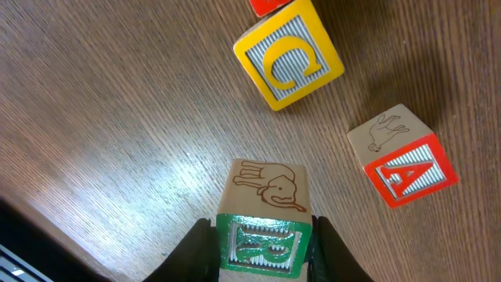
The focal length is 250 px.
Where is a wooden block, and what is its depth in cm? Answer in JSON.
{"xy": [284, 50], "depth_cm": 8.8}
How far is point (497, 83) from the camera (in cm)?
11.4
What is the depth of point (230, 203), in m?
0.08
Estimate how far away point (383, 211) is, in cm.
15.8
